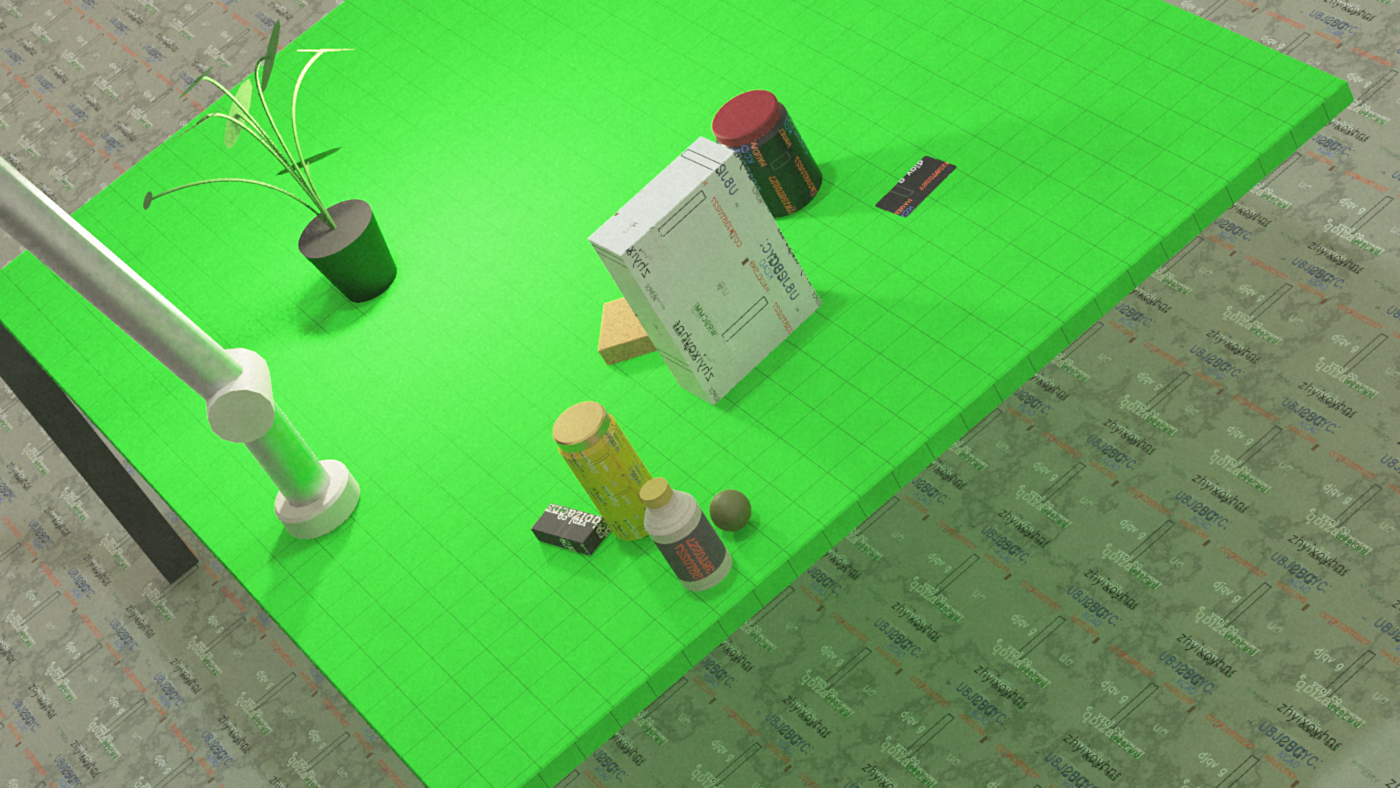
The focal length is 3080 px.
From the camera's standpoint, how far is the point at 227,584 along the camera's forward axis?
14.780 ft

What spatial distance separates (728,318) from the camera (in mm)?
3235

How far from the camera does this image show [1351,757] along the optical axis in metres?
3.371

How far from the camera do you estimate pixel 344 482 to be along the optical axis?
133.84 inches

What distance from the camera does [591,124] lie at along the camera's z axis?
3757mm

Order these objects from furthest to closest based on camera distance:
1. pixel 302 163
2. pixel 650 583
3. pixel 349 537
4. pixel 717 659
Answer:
pixel 717 659 → pixel 302 163 → pixel 349 537 → pixel 650 583

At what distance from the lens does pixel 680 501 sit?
3014 millimetres

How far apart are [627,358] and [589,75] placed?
0.581 m

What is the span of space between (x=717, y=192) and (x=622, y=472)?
310mm

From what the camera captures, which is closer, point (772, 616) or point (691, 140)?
point (691, 140)

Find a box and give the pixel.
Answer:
(706, 270)

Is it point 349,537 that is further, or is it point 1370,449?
point 1370,449

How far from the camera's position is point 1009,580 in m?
3.798

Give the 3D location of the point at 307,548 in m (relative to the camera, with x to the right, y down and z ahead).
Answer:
(-0.433, 0.170, 3.400)

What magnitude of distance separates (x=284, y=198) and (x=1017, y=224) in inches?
43.98

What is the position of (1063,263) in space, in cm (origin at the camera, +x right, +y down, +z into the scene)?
(37.4, -13.4, 317.5)

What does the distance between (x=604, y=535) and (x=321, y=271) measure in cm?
66.7

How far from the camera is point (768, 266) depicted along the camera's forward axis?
324.4 cm
